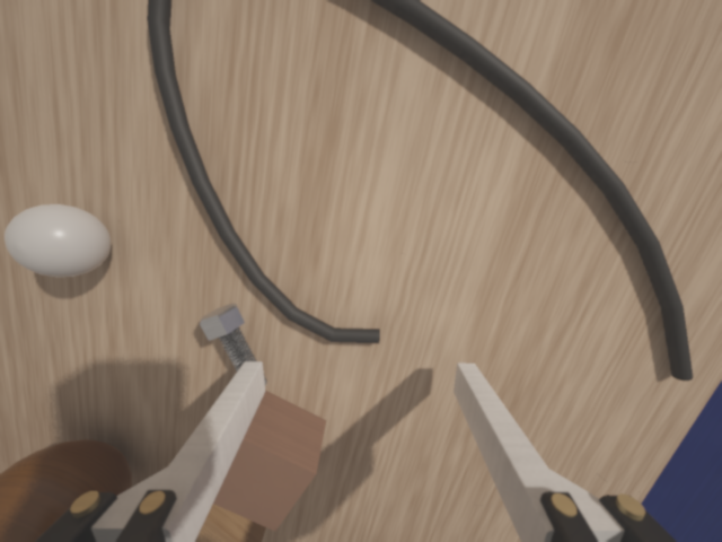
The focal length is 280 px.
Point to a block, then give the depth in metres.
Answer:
(273, 462), 0.117 metres

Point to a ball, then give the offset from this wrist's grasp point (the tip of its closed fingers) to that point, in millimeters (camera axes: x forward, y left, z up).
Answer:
(58,241), offset (-19, 108, 56)

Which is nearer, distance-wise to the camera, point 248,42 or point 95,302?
point 248,42

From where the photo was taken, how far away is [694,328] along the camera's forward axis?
127 mm

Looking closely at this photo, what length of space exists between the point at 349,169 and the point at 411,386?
0.11 meters

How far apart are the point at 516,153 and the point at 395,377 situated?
0.11m

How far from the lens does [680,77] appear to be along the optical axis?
10.2 centimetres

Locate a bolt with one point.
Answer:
[229, 333]

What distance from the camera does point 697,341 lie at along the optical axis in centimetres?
12.9

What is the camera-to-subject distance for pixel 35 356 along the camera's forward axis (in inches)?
5.59

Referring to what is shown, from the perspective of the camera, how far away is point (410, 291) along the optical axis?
127 millimetres

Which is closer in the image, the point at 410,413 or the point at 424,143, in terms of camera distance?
the point at 424,143

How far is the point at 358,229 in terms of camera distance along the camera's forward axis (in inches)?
4.73

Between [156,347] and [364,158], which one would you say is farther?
[156,347]

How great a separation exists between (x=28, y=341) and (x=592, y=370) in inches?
10.96

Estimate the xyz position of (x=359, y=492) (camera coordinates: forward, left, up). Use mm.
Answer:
(159, 1, -127)

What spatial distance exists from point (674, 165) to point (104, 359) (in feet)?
0.88

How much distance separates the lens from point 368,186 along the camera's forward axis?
0.12m

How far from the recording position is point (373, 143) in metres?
0.11

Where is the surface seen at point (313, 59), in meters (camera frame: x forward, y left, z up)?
(0.104, 0.018, 0.079)
